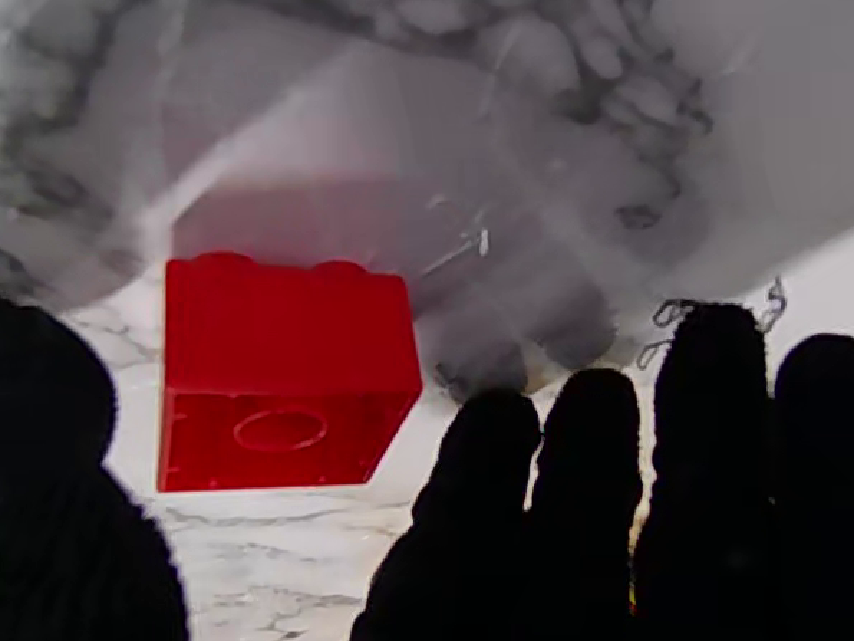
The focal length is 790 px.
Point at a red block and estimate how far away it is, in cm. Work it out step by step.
Pixel: (287, 339)
Endpoints: (164, 371), (419, 380)
Apparent size = √((419 - 164)² + (380 - 371)²) = 255 px
True size ≈ 3.1 cm
Distance from the camera = focal length · true size / apparent size = 790 · 3.1 / 255 = 9.6 cm
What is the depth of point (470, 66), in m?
0.089
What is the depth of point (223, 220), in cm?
10.2
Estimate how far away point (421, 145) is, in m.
0.098
